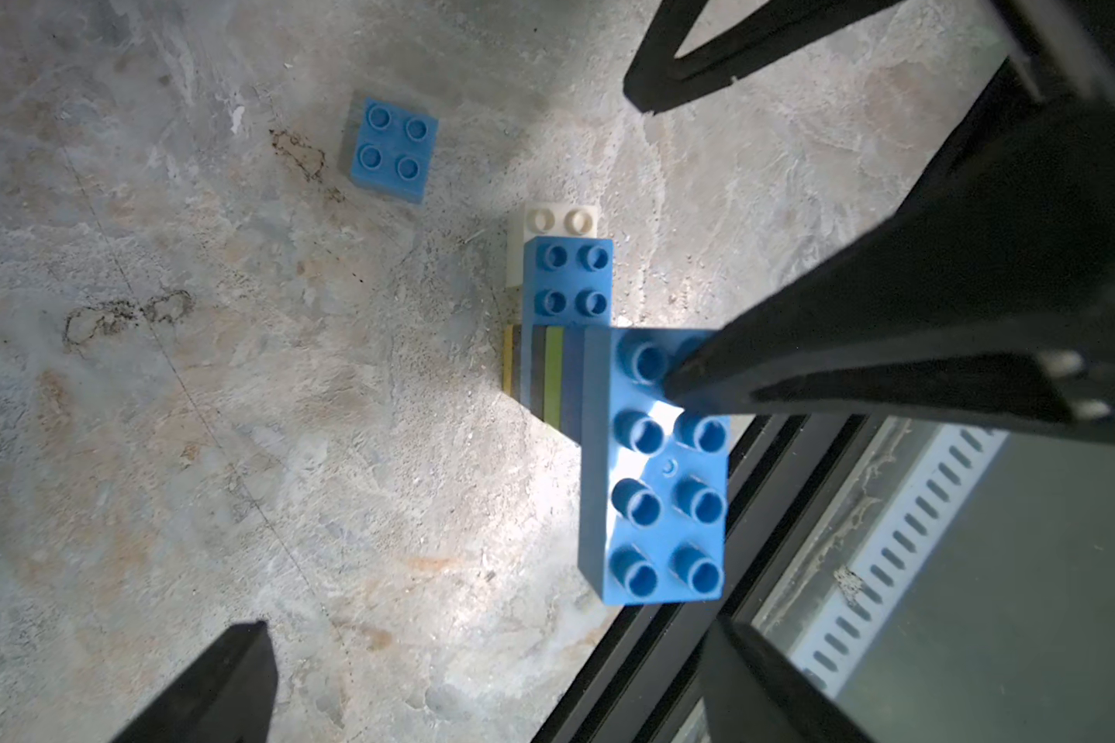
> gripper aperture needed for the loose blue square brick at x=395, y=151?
3.3 centimetres
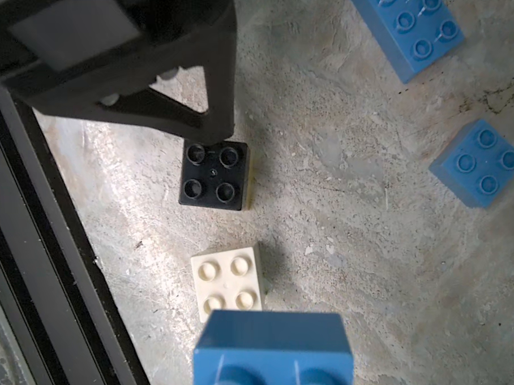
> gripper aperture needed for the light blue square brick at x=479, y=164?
3.5 centimetres
